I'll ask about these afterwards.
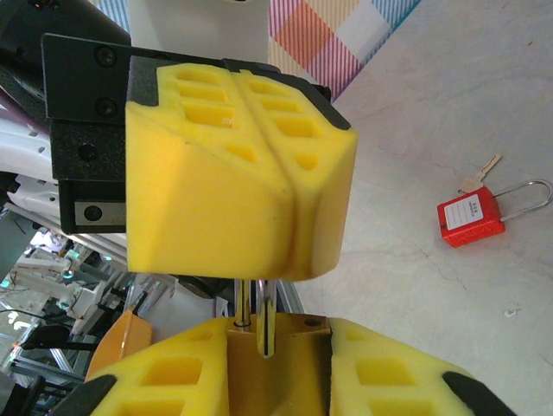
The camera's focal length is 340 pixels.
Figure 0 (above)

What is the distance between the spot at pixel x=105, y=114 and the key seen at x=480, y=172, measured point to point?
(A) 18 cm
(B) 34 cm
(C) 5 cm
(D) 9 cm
B
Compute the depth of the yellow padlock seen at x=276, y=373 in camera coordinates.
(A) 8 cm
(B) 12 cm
A
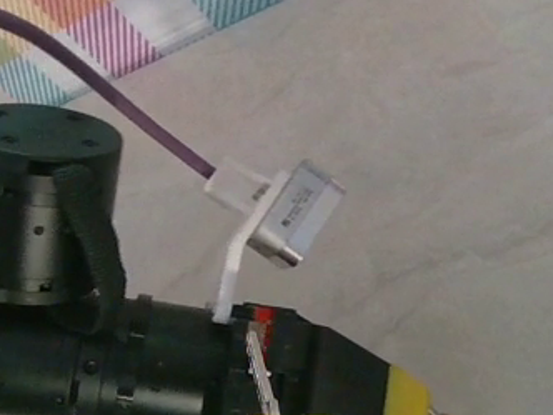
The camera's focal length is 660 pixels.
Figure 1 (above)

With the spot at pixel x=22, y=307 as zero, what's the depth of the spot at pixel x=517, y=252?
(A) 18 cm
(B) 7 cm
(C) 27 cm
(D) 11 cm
D
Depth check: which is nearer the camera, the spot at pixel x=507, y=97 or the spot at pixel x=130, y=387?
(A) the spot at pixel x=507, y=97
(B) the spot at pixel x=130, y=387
B
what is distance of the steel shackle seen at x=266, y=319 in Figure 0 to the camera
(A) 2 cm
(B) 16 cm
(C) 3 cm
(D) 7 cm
D
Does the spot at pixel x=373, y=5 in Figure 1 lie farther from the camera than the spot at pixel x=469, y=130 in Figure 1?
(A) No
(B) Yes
B
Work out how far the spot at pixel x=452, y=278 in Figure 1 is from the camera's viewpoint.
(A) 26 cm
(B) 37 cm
B
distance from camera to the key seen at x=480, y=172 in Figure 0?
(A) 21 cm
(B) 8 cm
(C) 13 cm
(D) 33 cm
D
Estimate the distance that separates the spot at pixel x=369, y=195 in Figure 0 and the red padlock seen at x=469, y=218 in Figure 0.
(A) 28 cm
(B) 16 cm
B
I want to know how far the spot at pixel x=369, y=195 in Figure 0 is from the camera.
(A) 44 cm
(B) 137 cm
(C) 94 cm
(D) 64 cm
A
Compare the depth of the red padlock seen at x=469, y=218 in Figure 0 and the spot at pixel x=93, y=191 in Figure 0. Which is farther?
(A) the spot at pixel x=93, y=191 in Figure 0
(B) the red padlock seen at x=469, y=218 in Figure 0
B
